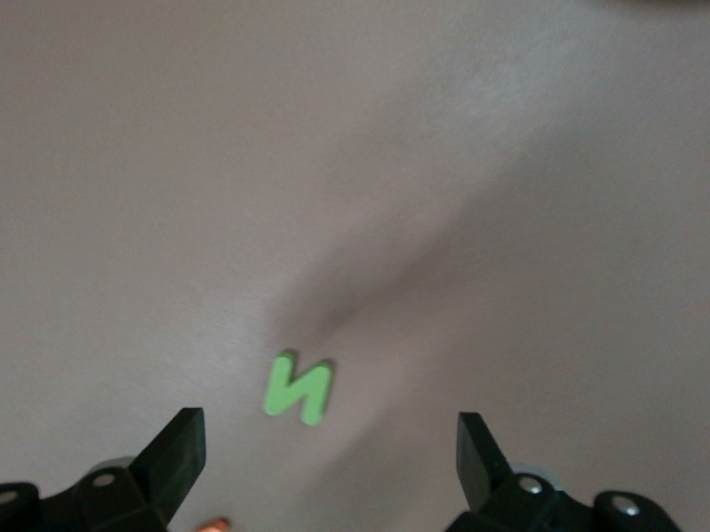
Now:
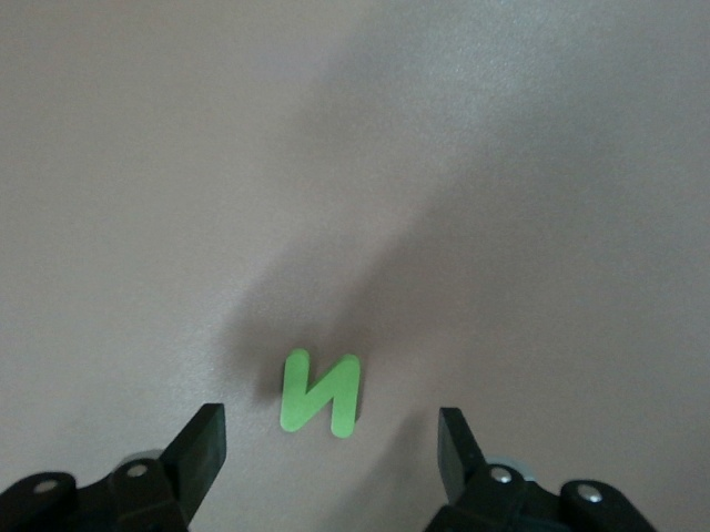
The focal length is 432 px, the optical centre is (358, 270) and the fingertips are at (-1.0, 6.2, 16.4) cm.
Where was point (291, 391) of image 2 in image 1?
[274, 384]
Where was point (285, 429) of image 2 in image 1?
[265, 412]
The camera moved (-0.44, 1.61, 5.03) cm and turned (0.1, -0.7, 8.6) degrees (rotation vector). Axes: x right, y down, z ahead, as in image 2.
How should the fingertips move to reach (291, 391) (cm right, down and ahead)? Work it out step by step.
In image 1: (274, 384)
Lens distortion: small
Corrected for the turn = (274, 384) rotated by (-0.1, 0.7, -8.6) degrees = (297, 395)
Shift in x = 297 - 291 = 6 px, too small to triangulate
Estimated depth ~ 17.1 cm
Right of the camera = (x - centre x) * depth / focal length = (291 - 358) * 17.1 / 432 = -2.7 cm
Down from the camera = (y - centre y) * depth / focal length = (391 - 270) * 17.1 / 432 = 4.8 cm
From the fingertips = (right, down, depth) - fingertips = (-2.7, 4.8, 17.1) - (-1.0, 6.2, 16.4) = (-1.7, -1.4, 0.7) cm
Between the fingers? maybe
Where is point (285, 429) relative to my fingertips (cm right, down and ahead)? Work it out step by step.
In image 1: (265, 412)
Lens distortion: small
Corrected for the turn = (265, 412) rotated by (-0.1, 0.7, -8.6) degrees = (293, 424)
Shift in x = 293 - 285 = 8 px, too small to triangulate
Estimated depth ~ 17.3 cm
Right of the camera = (x - centre x) * depth / focal length = (285 - 358) * 17.3 / 432 = -2.9 cm
Down from the camera = (y - centre y) * depth / focal length = (429 - 270) * 17.3 / 432 = 6.4 cm
From the fingertips = (right, down, depth) - fingertips = (-2.9, 6.4, 17.3) - (-1.0, 6.2, 16.4) = (-1.9, 0.2, 0.9) cm
Between the fingers? maybe
